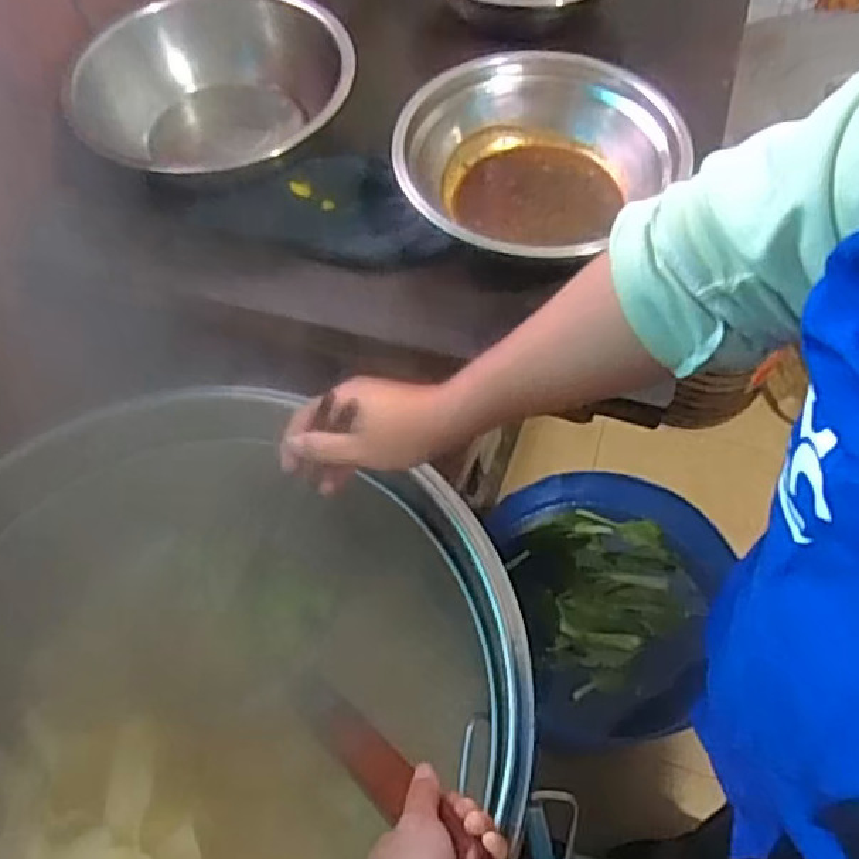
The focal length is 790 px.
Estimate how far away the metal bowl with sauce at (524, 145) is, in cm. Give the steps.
Edge pixels: (389, 157), (695, 157)
Real span ≈ 27.1 cm
Span in the image = 695 − 389 = 306 px
Distance from the camera = focal length × real span / span in the image = 790 × 27.1 / 306 = 70.0 cm
